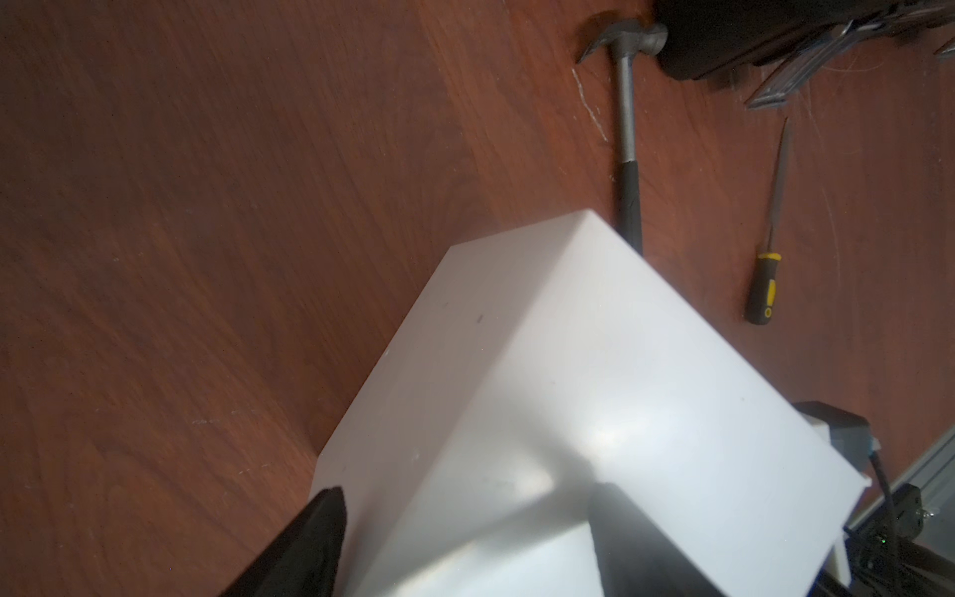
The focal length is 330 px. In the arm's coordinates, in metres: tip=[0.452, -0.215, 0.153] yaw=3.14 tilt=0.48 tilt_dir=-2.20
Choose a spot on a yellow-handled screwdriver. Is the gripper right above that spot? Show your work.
Yellow-handled screwdriver: pixel (761, 301)
Going straight down, the gripper lands at: (471, 491)
Gap right in the picture ≈ 0.317 m
Gap up in the picture ≈ 0.034 m
Picture right, in the arm's axes = (cos(yaw), sin(yaw)) = (cos(3.14), sin(3.14)) = (-1.000, 0.002)
Picture up, in the arm's axes = (-sin(yaw), cos(yaw)) = (-0.002, -1.000)
Move = gap right · picture right + gap up · picture up = 0.317 · (-1.000, 0.002) + 0.034 · (-0.002, -1.000) = (-0.317, -0.033) m
Goal = tip + move = (0.452, -0.215) + (-0.317, -0.033) = (0.135, -0.248) m
Distance to move = √((-0.317)² + (-0.033)²) = 0.319 m
Lined up (within 0.02 m)? 0.319 ≥ 0.02, so no
